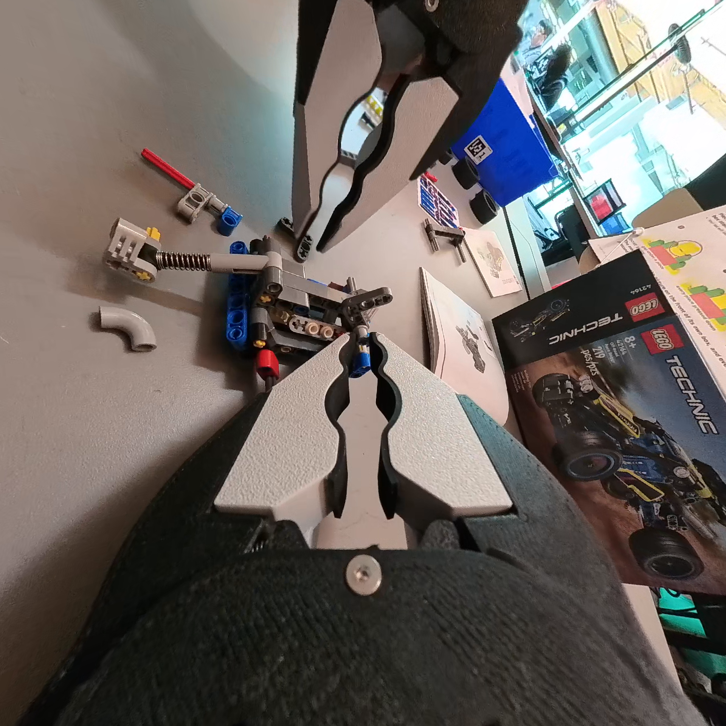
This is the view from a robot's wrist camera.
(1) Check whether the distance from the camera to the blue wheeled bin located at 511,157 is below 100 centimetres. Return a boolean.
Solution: True
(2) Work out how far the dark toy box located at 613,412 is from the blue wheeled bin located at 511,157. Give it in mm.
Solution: About 470 millimetres, straight-line.
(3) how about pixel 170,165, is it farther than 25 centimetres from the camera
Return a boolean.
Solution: False
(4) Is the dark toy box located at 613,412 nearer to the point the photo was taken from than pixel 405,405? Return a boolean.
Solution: False
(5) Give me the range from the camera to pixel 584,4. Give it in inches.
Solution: The depth is 144.4 inches.
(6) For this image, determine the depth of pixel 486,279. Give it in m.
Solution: That's 0.399 metres.
